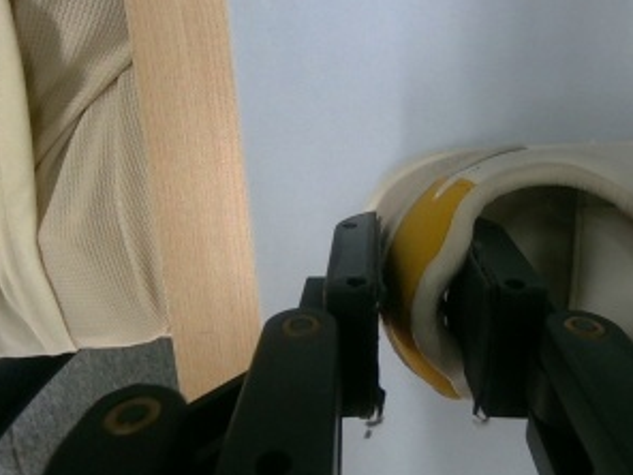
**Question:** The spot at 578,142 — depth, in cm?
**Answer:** 13.5

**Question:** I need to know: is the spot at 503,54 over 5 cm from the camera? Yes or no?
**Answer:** Yes.

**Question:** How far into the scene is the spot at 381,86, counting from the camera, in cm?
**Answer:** 14.2

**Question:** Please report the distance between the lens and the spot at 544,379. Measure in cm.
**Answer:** 6.9

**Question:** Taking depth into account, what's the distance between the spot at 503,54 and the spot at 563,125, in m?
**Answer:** 0.029

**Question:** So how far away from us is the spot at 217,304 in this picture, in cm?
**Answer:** 18.6

